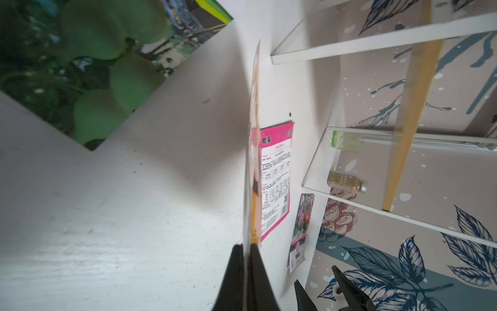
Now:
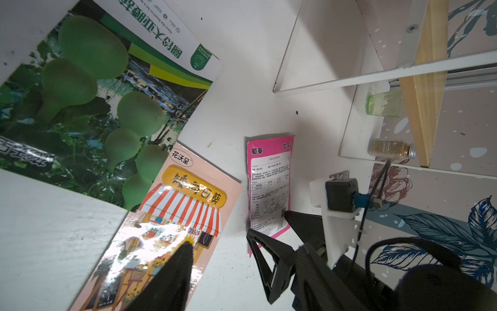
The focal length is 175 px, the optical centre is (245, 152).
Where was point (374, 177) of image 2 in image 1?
[327, 209]
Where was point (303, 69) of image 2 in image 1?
[301, 76]
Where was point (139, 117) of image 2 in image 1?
[133, 3]
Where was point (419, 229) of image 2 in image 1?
[361, 262]
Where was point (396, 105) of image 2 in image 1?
[357, 143]
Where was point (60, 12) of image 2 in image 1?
out of view
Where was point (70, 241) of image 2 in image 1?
out of view
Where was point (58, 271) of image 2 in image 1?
out of view
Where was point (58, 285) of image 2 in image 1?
out of view
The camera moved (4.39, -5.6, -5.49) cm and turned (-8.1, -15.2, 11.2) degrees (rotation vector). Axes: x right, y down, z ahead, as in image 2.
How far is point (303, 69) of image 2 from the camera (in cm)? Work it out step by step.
Match in image 1: (301, 76)
Lens distortion: small, but non-square pixels can throw off triangulation
Estimated depth ≈ 31.8 cm
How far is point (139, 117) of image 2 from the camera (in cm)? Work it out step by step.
Match in image 1: (133, 3)
Lens distortion: small, but non-square pixels can throw off triangulation
Estimated depth ≈ 16.4 cm
